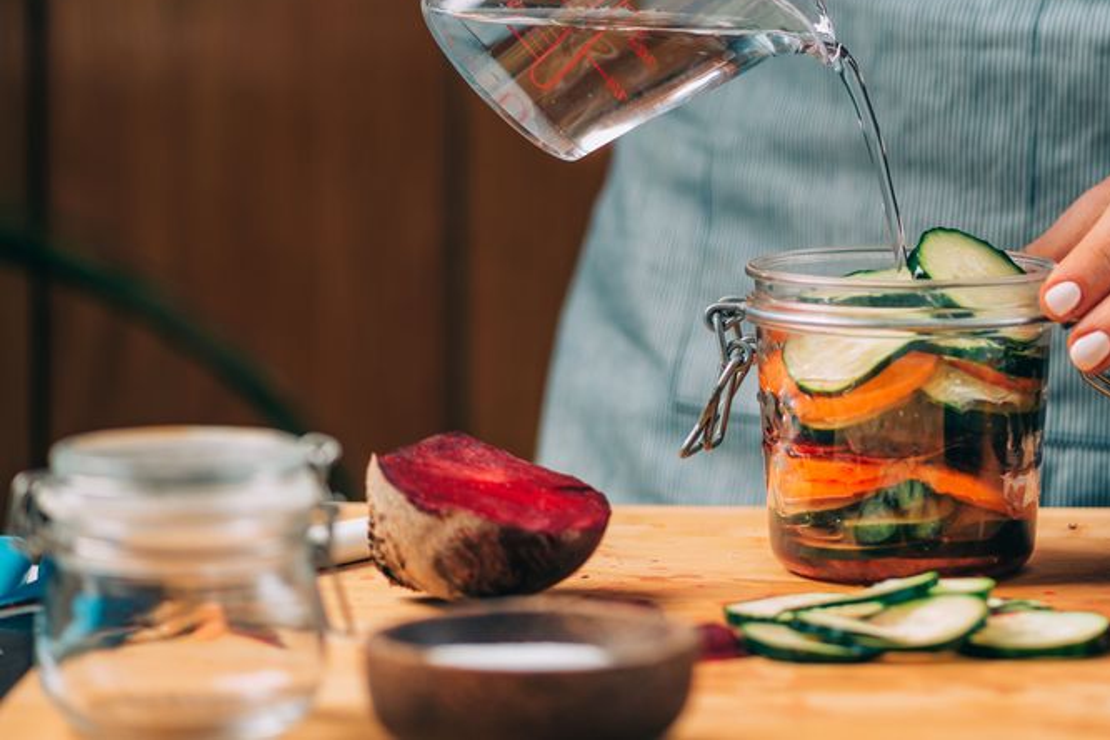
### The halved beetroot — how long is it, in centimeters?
7.4

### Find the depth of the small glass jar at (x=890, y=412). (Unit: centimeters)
97.0

